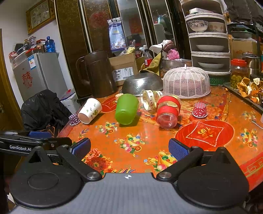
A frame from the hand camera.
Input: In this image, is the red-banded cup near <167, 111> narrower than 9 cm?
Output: Yep.
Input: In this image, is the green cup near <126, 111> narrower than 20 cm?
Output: Yep.
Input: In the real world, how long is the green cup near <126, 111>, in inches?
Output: ~3.9 in.
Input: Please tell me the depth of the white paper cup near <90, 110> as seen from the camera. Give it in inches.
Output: ~15.9 in.
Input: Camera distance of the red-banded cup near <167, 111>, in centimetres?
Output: ~28.1 cm.
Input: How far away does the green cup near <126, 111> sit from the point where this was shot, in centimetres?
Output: ~33.9 cm.
